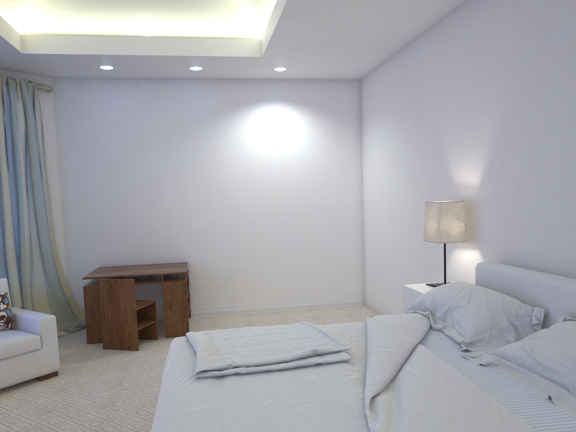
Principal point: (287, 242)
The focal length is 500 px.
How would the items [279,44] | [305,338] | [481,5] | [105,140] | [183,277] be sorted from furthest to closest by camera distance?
[105,140]
[183,277]
[279,44]
[481,5]
[305,338]

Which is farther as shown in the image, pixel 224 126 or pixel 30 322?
pixel 224 126

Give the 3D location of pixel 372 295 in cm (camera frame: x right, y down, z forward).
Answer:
(92, 58, 544)

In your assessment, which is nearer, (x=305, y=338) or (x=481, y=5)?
(x=305, y=338)

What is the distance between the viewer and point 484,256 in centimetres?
324

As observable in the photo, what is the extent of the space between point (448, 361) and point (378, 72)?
11.5 feet

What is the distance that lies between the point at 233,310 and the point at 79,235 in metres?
1.76

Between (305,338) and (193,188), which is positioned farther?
(193,188)

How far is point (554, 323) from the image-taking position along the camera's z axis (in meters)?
2.37

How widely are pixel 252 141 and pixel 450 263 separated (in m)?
2.59

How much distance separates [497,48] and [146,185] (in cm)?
353

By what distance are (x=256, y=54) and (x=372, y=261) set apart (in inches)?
95.2

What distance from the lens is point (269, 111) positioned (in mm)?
5315

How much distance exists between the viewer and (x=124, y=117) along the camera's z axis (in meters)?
5.07

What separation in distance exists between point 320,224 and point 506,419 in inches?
159

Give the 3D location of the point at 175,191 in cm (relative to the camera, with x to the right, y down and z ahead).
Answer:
(-118, -54, 522)

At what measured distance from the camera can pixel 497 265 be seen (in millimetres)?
2855

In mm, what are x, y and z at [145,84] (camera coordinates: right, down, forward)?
(-1448, -1612, 5077)

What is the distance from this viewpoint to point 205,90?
5185 mm

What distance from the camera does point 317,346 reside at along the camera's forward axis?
2.31 metres

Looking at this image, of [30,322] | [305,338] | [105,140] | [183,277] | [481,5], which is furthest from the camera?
[105,140]

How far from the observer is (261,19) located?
14.2 ft

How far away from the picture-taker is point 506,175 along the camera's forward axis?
2.96 m
